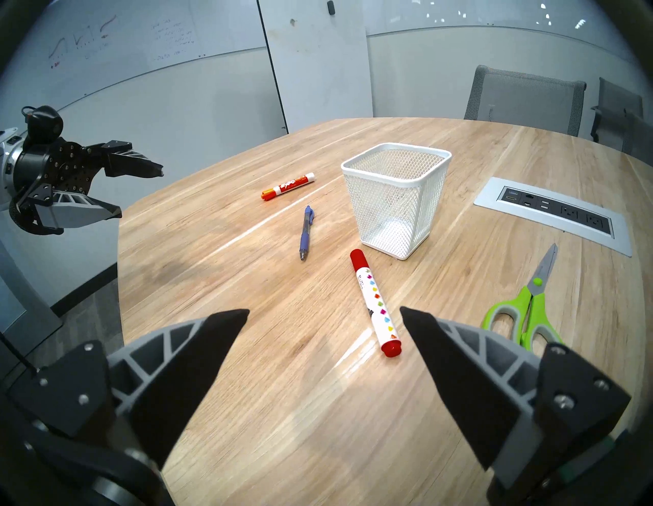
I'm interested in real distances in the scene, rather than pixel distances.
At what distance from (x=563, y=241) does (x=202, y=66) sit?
7.319 ft

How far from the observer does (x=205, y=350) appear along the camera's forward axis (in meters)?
0.08

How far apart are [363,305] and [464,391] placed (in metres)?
0.19

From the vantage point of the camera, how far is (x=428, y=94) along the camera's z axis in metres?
2.30

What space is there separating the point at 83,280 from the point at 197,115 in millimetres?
1498

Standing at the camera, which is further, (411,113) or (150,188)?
(411,113)

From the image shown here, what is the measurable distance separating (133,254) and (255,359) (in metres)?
0.36

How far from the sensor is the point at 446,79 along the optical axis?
210.9 centimetres

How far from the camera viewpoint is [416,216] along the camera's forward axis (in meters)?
0.26

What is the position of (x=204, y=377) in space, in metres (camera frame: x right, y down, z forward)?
(-0.042, 0.046, 0.082)

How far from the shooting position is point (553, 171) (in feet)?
1.38

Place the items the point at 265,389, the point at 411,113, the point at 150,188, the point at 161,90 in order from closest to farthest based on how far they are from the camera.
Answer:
the point at 265,389
the point at 161,90
the point at 150,188
the point at 411,113

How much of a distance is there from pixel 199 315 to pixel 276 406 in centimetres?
15.0

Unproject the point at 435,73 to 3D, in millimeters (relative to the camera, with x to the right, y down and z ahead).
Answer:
(1074, -1654, 2143)

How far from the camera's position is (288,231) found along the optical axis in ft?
1.28

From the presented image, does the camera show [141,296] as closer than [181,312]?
No

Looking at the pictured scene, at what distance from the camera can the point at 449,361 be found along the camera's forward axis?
7.4cm

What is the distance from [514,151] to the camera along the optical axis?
52.0cm

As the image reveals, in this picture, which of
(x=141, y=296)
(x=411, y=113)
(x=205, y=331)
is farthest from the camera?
(x=411, y=113)

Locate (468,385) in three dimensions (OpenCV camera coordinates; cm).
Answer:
(4.2, 4.0, 6.4)

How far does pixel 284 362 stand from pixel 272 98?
7.841 ft

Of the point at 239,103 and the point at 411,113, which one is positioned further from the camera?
the point at 411,113

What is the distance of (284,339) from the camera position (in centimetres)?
23.8
